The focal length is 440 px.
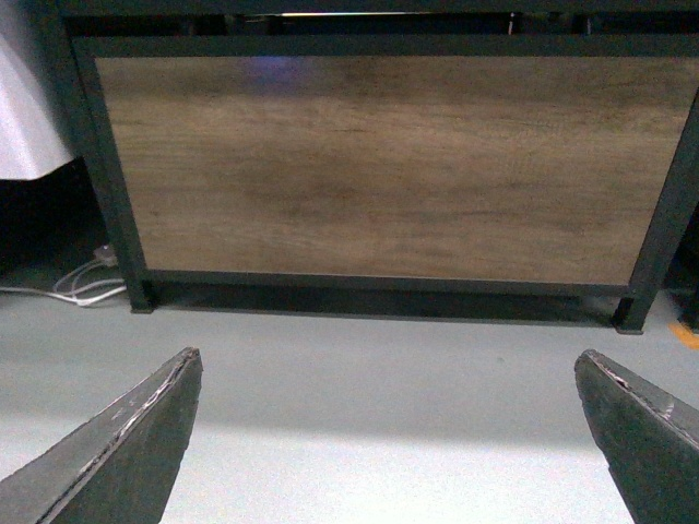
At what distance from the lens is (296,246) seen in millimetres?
837

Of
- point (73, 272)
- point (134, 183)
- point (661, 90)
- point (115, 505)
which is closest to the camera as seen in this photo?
point (115, 505)

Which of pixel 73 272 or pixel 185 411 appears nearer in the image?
pixel 185 411

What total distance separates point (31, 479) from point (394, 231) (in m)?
0.766

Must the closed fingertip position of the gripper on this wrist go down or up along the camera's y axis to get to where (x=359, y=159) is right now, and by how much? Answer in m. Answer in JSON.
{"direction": "up", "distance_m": 0.206}

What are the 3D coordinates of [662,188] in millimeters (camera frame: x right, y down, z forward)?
(528, -134, 727)

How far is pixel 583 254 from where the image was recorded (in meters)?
0.808

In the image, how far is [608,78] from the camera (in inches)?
25.74

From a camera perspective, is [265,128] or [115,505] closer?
[115,505]

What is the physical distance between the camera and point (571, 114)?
684 millimetres

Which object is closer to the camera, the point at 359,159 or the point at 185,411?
the point at 185,411

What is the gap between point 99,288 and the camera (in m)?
1.026

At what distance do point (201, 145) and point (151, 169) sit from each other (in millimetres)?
108

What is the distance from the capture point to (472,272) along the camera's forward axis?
839 millimetres

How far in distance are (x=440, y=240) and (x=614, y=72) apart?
37.3cm

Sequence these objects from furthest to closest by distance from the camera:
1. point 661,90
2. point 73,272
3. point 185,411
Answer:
point 73,272 → point 661,90 → point 185,411

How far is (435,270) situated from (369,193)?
0.200 metres

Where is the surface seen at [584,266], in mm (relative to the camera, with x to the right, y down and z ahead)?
(446, -1, 820)

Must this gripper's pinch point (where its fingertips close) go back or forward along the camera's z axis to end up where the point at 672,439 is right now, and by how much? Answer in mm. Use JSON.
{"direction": "back", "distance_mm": 27}

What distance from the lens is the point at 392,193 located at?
77.1 cm

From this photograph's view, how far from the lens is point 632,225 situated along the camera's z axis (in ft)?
2.526

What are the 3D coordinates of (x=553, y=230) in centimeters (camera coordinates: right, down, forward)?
(37.1, -6.7, 79.1)

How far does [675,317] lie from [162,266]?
1080 millimetres

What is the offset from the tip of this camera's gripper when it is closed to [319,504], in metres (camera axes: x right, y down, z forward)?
(-0.050, 0.310, 0.504)

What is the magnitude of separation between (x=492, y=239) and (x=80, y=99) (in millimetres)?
748

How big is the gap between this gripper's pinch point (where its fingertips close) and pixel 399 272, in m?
0.754

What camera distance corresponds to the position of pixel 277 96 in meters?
0.693
